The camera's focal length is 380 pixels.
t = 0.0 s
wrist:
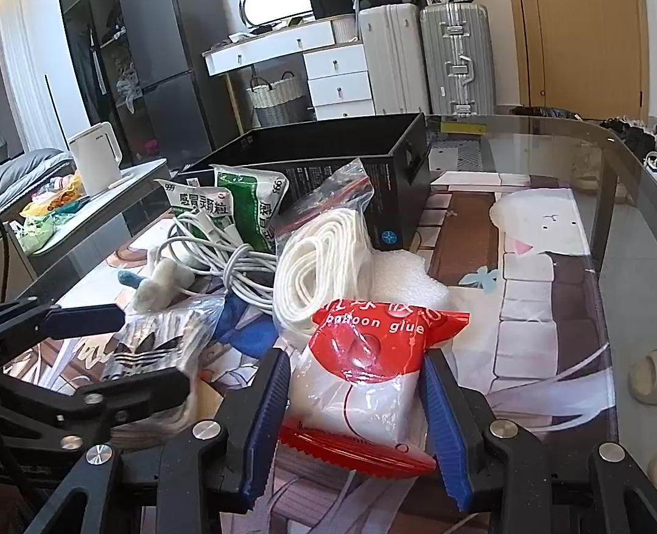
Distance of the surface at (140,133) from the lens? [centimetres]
The surface at (140,133) sits about 251.6 cm away.
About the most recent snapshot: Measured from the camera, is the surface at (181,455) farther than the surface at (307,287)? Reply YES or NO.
NO
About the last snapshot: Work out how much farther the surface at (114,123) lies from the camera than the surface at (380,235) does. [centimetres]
by 229.7 cm
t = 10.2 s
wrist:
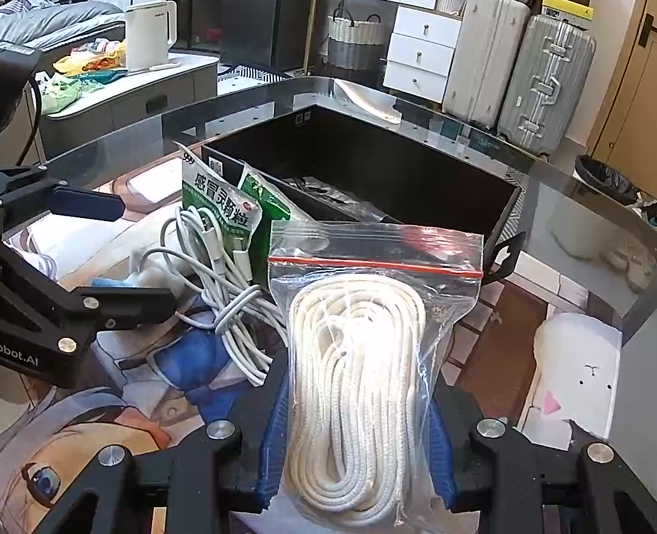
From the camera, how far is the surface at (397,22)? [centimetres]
161.6 cm or so.
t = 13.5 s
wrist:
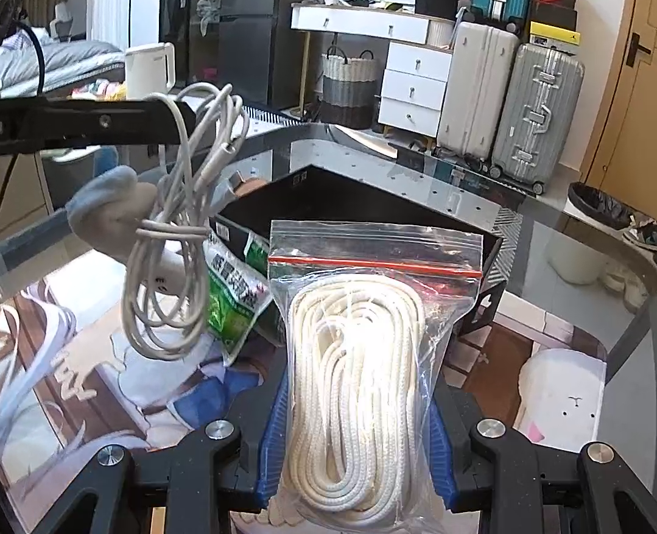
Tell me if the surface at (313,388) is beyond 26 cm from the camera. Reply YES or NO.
NO
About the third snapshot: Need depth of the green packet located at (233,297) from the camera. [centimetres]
Roughly 22.7 cm from the viewpoint.
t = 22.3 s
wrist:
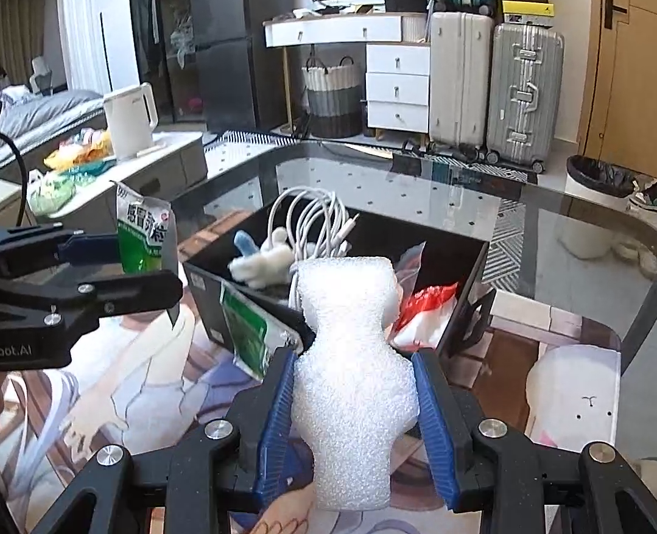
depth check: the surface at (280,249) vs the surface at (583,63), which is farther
The surface at (583,63) lies farther out.
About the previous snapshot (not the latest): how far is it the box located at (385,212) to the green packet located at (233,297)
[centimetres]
That's roughly 14.3 cm.
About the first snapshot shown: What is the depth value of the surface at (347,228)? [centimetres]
20.0 cm from the camera.
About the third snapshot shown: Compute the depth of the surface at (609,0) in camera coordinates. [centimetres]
Estimated at 122.9 cm.
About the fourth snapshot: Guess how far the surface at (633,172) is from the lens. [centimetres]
Around 167.6 cm.
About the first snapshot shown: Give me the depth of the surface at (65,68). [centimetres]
227.5 cm from the camera.
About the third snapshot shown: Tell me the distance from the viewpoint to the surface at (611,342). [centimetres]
Depth: 28.3 cm.
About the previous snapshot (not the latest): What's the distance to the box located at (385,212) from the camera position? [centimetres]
Somewhere near 30.0 cm.
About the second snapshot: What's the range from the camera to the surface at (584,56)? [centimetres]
118.4 cm.
